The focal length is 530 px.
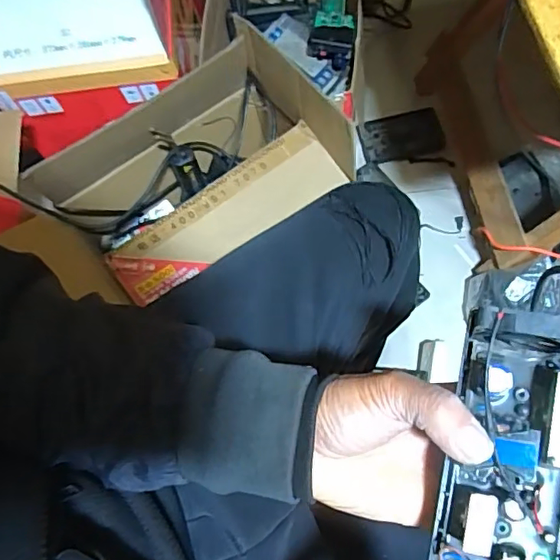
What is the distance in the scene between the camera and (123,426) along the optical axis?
300 millimetres

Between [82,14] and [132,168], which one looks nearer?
[132,168]

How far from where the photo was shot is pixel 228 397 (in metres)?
0.30

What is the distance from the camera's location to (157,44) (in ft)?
2.74

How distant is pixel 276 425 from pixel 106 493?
13.7 centimetres

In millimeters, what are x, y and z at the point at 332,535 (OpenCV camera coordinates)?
(45, 224, 442)

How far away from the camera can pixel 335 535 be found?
1.454ft

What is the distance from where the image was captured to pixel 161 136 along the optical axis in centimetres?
72.4

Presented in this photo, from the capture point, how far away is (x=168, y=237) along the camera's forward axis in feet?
2.26

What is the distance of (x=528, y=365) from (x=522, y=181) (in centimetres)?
75.9

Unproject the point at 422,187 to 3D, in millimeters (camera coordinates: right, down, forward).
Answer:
(272, -173, 1006)

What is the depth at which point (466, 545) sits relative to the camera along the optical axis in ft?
0.81

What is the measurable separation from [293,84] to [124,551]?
1.779 feet

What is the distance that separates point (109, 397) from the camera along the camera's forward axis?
0.990 ft

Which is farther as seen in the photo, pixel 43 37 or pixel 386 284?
pixel 43 37

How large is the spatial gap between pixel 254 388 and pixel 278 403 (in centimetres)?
1.7

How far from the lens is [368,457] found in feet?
0.98

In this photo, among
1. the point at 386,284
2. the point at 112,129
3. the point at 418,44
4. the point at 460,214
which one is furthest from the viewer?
the point at 418,44

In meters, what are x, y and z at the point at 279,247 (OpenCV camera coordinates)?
(0.001, -0.029, 0.529)

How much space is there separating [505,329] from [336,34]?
75.9 centimetres

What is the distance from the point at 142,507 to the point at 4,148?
60.2 cm

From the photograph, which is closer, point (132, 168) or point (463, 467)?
point (463, 467)

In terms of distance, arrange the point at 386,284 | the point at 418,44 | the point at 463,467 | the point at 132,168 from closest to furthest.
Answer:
1. the point at 463,467
2. the point at 386,284
3. the point at 132,168
4. the point at 418,44
